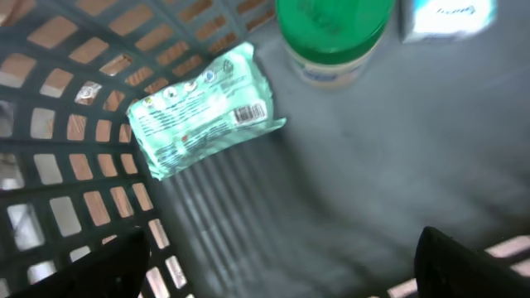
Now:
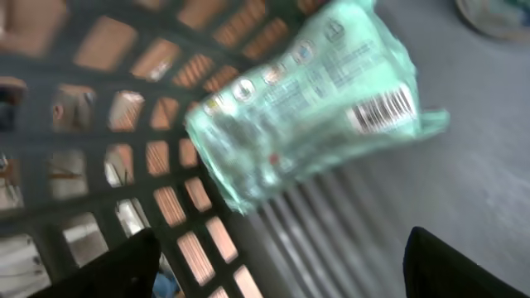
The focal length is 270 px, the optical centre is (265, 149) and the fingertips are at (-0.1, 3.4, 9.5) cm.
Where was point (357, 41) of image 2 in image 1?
[238, 74]
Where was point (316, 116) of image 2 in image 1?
[213, 113]
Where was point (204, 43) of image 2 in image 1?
[150, 61]
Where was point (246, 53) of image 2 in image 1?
[175, 72]
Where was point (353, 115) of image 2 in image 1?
[233, 114]
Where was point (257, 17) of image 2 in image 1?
[184, 52]
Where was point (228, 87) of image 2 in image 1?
[160, 91]
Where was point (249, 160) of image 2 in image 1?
[169, 138]
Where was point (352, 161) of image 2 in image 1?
[234, 146]
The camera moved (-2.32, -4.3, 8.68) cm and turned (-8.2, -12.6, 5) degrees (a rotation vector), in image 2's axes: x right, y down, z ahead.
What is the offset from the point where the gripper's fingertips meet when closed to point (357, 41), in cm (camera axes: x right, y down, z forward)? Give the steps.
Match in image 1: (238, 74)
Lens distortion: small
Without the rotation = (238, 74) rotated by (8.2, 12.6, -5) degrees = (289, 30)
Disparity in x = 289 - 357 = -68 px
Pixels from centre = 289 - 265 = 24 px
Depth = (focal length * move right - pixels from centre * move ahead) / disparity = (270 * (-2.32) - 24 * 8.68) / (-68) = (-626.4 - 208.32) / (-68) = -834.72 / (-68) = 12.3 cm
Right of the camera = (x - centre x) * depth / focal length = (357 - 265) * 12.3 / 270 = 4.2 cm
Down from the camera = (y - centre y) * depth / focal length = (41 - 149) * 12.3 / 270 = -4.9 cm
From the fingertips = (right, down, depth) - fingertips = (4.2, -4.9, 12.3) - (-0.1, 3.4, 9.5) = (4.3, -8.3, 2.8) cm
Between the fingers? no
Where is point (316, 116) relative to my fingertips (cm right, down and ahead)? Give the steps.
Match in image 1: (213, 113)
Lens distortion: small
Without the rotation = (213, 113) rotated by (8.2, 12.6, -5) degrees = (268, 76)
Disparity in x = 268 - 316 = -48 px
Pixels from centre = 268 - 265 = 3 px
Depth = (focal length * move right - pixels from centre * move ahead) / disparity = (270 * (-2.32) - 3 * 8.68) / (-48) = (-626.4 - 26.04) / (-48) = -652.44 / (-48) = 13.6 cm
Right of the camera = (x - centre x) * depth / focal length = (316 - 265) * 13.6 / 270 = 2.6 cm
Down from the camera = (y - centre y) * depth / focal length = (116 - 149) * 13.6 / 270 = -1.7 cm
From the fingertips = (right, down, depth) - fingertips = (2.6, -1.7, 13.6) - (-0.1, 3.4, 9.5) = (2.7, -5.1, 4.1) cm
Between the fingers? no
